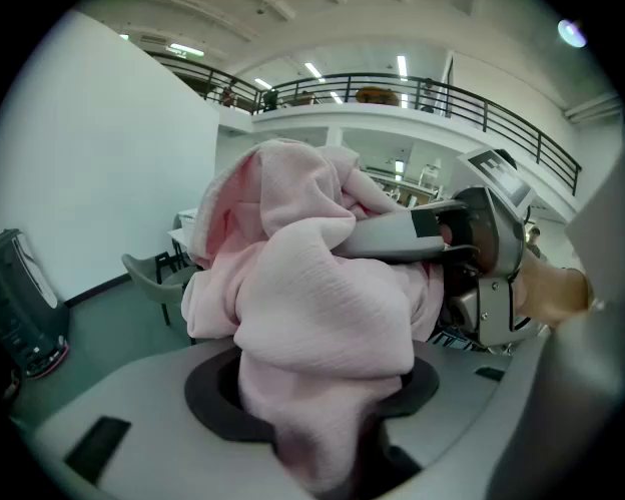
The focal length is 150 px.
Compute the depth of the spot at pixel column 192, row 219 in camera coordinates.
About 72 cm
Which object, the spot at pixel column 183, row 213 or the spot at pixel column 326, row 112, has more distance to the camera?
The spot at pixel column 326, row 112
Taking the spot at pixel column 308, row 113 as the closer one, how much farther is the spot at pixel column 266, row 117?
About 43 cm
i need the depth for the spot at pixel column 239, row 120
About 303 cm
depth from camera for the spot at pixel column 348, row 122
About 238 cm
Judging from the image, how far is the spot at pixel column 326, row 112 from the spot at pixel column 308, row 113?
About 39 cm
